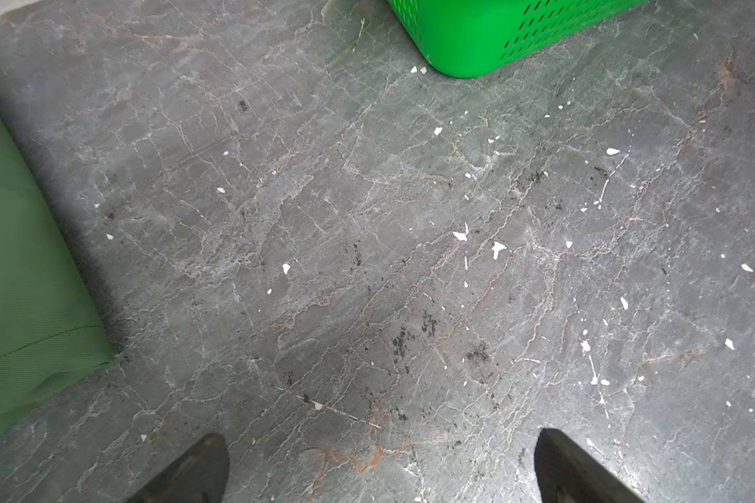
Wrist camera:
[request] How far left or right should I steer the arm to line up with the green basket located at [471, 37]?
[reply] 0.053 meters to the right
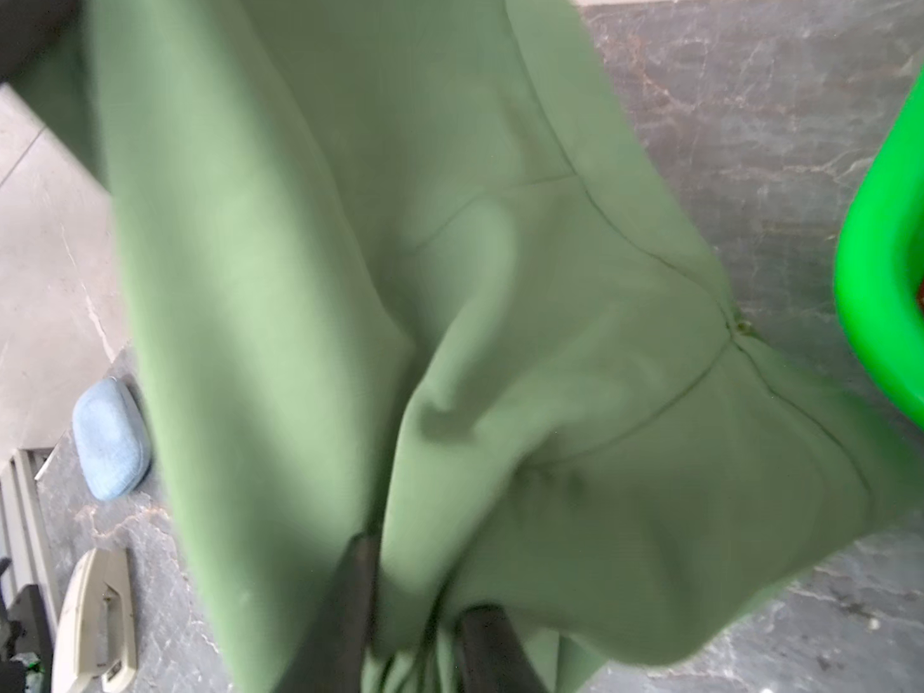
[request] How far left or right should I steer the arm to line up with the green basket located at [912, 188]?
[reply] 0.162 meters to the right
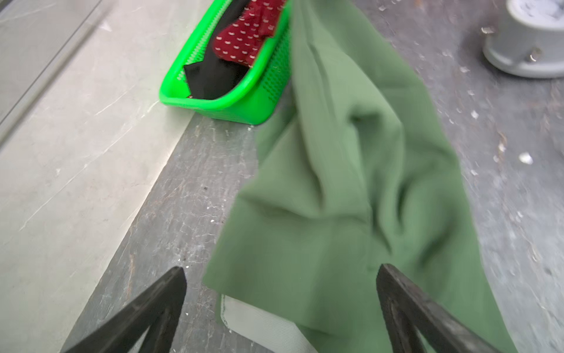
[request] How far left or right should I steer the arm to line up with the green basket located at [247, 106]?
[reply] 0.052 meters to the left
